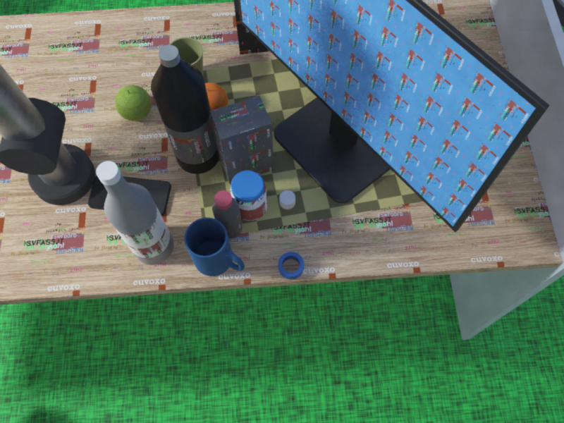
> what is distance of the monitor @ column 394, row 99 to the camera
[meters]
0.856 meters
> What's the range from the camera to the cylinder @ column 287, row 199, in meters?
1.076 meters
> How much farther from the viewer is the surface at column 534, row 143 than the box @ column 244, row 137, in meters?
0.151 meters
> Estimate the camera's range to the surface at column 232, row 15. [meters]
1.291 meters
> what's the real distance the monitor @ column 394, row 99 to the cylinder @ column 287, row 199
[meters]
0.309 meters
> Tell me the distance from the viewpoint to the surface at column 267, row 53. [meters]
1.247 meters
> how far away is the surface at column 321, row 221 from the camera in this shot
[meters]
1.084 meters
